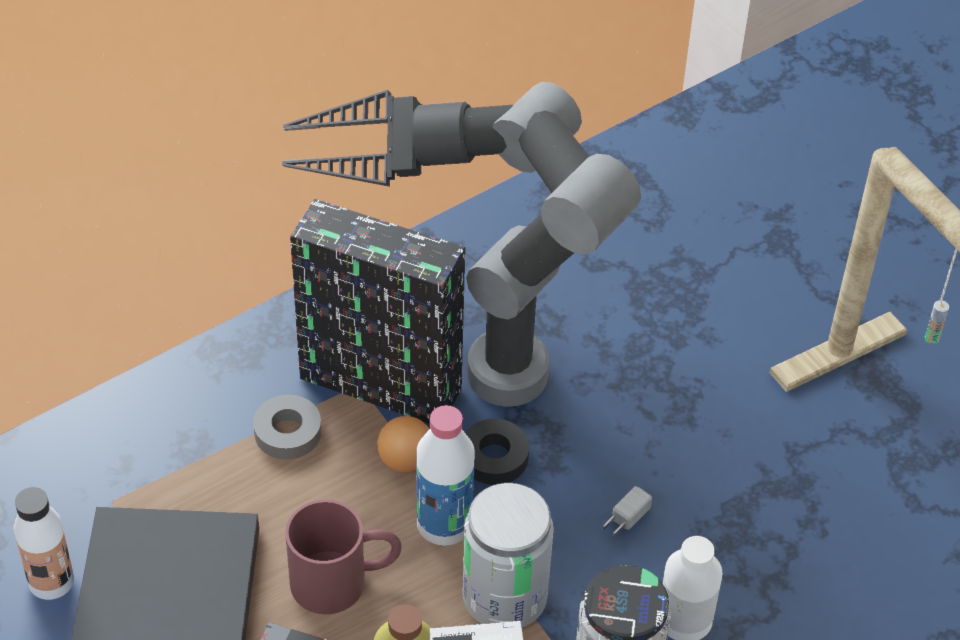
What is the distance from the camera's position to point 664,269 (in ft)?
7.426

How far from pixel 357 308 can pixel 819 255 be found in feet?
1.862

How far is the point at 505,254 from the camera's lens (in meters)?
1.992

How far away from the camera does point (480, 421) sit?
2.096m

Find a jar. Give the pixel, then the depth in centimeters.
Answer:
[507, 555], 185.9 centimeters

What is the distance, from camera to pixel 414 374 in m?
2.064

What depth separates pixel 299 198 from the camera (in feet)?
11.101

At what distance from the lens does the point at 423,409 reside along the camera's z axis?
2.102 meters

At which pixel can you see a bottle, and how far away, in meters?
(692,588), 1.890 meters

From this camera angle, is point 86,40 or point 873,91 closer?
point 873,91

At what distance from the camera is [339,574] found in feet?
6.291

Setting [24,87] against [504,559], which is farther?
[24,87]

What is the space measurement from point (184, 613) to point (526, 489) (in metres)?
0.345

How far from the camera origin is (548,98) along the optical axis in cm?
206.1

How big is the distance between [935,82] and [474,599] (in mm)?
949

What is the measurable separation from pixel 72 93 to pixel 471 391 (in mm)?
1620

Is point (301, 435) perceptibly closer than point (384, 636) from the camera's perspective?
No

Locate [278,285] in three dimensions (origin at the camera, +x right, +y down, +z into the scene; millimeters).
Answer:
(-321, -55, 3259)

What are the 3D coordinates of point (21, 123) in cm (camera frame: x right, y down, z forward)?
(-78.1, -33.5, 348.2)
